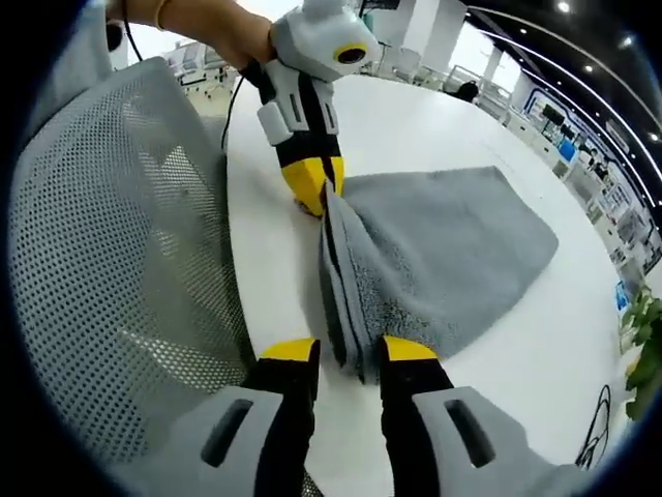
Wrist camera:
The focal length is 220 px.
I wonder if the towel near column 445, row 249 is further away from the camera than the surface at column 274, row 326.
yes
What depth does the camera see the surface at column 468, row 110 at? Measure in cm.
69.1 centimetres
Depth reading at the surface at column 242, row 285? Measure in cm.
14.4 centimetres
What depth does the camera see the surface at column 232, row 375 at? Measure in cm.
10.8 centimetres
